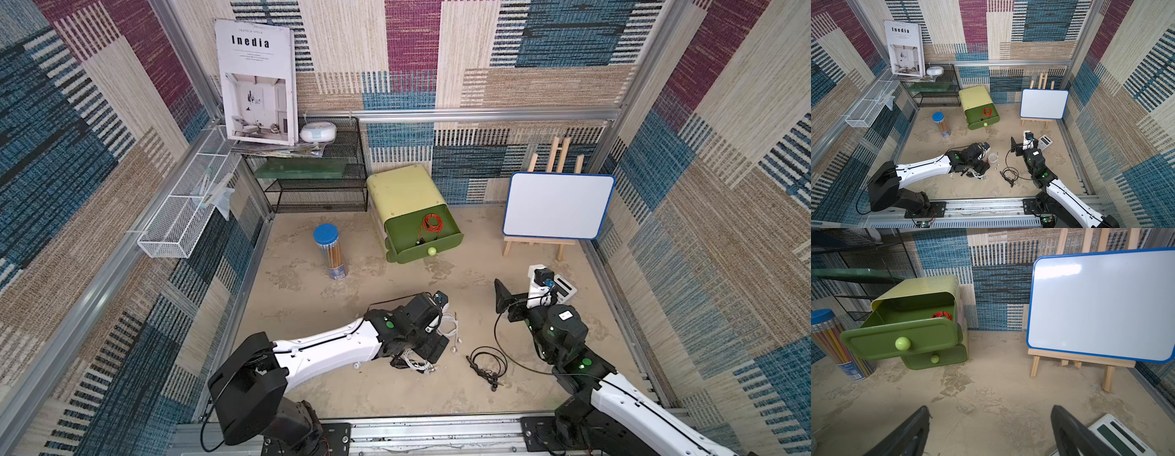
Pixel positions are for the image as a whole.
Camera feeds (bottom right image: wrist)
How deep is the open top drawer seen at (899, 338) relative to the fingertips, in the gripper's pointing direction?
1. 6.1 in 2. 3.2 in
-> 1. 6.1 in
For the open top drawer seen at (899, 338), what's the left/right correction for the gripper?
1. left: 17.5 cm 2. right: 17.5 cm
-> 1. left: 17.5 cm
